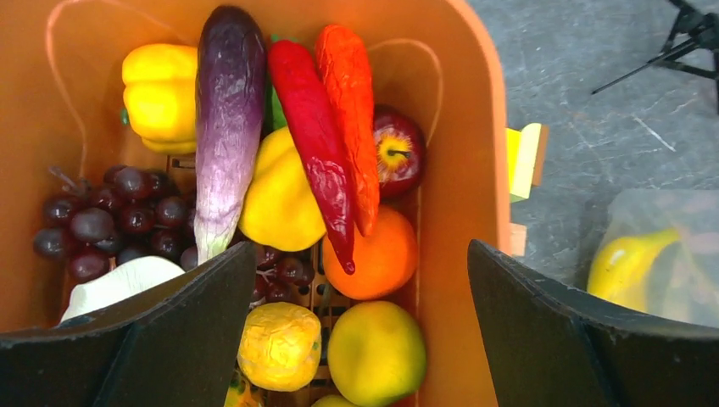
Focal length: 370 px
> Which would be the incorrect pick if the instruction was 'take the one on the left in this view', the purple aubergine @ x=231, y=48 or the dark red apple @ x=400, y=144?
the dark red apple
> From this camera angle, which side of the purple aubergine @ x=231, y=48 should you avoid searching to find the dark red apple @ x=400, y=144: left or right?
left
